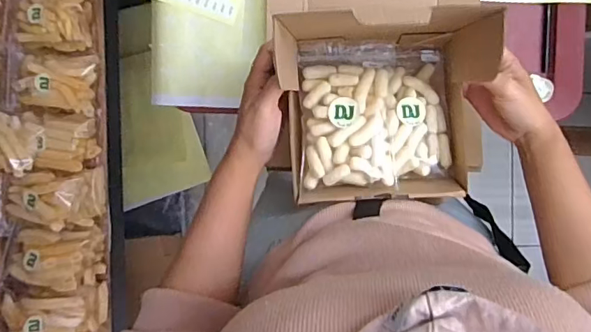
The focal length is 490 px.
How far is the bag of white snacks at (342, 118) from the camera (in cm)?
46.7
